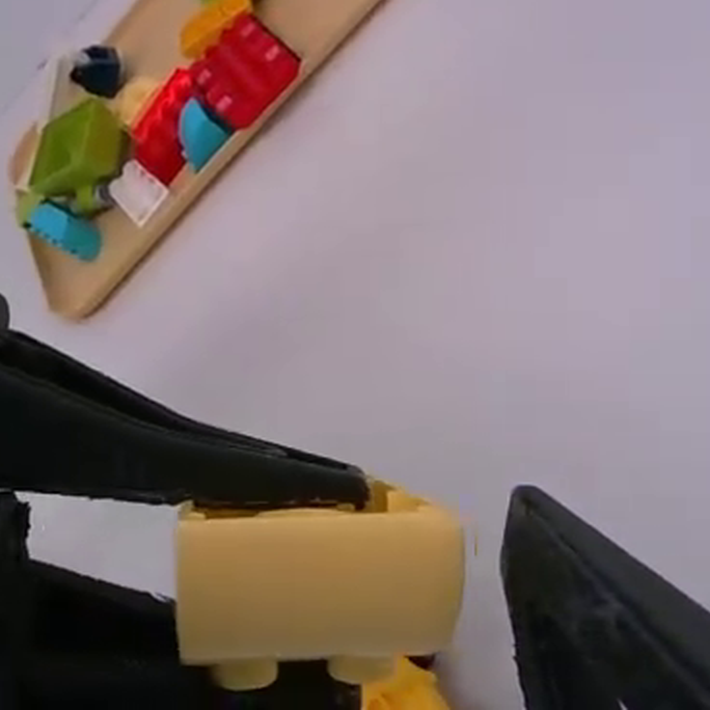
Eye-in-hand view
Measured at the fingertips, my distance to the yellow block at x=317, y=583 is 1.0 cm.
